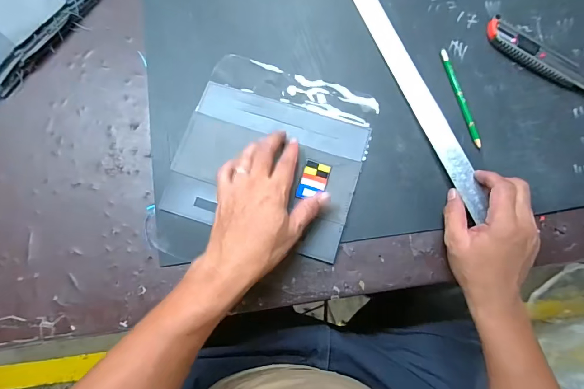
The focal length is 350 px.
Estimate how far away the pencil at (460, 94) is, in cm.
44.5
